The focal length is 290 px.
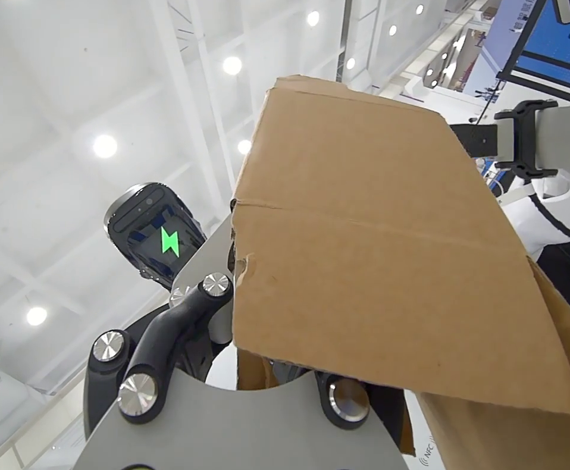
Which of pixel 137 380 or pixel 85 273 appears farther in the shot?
pixel 85 273

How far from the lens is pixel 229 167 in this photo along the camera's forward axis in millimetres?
4681

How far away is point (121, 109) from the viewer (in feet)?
10.46

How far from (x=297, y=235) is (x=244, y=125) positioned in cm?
487.0

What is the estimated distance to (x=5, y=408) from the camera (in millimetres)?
4123

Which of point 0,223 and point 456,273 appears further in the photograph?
point 0,223

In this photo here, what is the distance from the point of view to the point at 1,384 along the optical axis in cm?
387.8

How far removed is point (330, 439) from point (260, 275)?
0.113ft

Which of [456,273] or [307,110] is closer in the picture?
[456,273]

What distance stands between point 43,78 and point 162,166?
177.3 centimetres

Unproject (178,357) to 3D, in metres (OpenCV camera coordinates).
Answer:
(-0.028, 0.031, 0.074)

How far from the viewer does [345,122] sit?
11.3 cm

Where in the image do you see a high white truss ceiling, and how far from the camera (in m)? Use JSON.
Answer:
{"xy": [168, 44], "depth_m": 2.921}

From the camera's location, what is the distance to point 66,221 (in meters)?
3.56

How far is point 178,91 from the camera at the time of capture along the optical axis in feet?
10.98

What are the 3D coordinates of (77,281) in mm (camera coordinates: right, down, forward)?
(-3206, 741, 4122)

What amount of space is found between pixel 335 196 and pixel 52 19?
3.81 m

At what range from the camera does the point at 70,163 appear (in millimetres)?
3209
